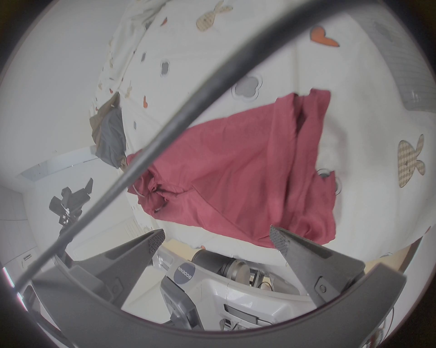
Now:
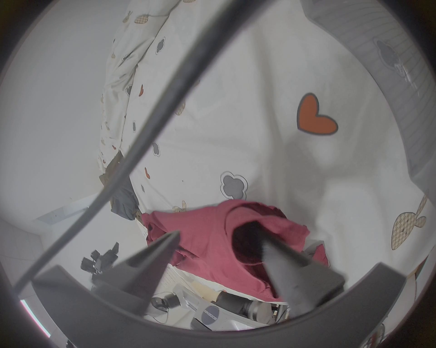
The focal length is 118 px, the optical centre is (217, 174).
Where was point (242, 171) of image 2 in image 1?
[259, 68]
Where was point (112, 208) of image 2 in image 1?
[97, 151]
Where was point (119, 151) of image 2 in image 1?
[116, 93]
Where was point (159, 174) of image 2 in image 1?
[161, 95]
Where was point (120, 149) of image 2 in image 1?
[117, 90]
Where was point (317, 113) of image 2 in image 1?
[324, 35]
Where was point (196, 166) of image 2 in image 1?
[209, 71]
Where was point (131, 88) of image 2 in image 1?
[151, 23]
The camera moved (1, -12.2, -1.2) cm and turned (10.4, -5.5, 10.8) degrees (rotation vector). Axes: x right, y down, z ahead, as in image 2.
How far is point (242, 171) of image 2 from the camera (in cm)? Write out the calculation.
Match in image 1: (259, 68)
Lens distortion: too large to triangulate
Depth by eye ≈ 14.8 cm
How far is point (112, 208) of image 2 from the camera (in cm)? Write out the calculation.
Match in image 1: (97, 151)
Lens distortion: too large to triangulate
Depth by eye ≈ 54.2 cm
